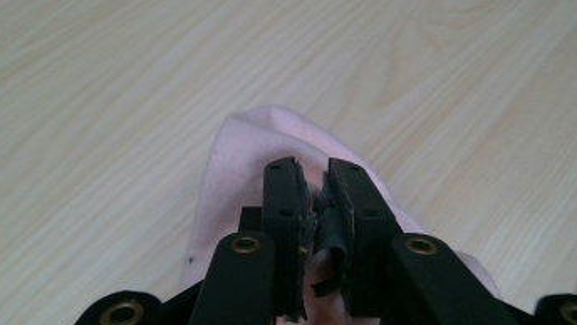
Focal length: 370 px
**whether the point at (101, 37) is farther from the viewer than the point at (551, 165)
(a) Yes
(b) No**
(a)

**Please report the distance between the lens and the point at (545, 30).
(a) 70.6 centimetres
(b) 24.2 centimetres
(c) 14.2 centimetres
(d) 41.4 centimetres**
(b)

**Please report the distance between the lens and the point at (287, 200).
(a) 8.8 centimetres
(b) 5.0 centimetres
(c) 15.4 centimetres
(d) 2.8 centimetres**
(a)

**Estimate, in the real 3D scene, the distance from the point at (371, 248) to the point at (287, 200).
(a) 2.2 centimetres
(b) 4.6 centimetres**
(a)

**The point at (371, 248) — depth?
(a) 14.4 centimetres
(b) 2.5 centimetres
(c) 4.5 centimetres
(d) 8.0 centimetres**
(d)

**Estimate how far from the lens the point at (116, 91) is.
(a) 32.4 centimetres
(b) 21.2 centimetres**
(b)

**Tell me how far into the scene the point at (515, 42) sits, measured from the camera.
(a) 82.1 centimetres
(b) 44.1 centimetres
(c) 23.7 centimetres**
(c)

